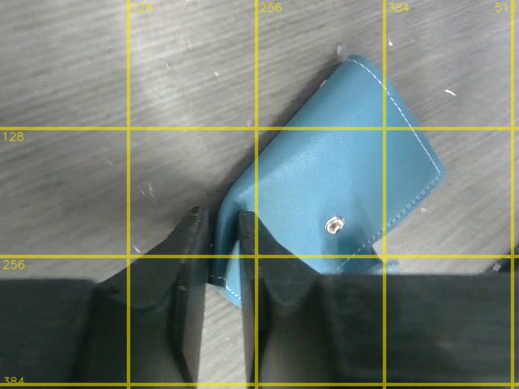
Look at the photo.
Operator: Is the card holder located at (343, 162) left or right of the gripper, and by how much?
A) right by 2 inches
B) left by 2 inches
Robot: A
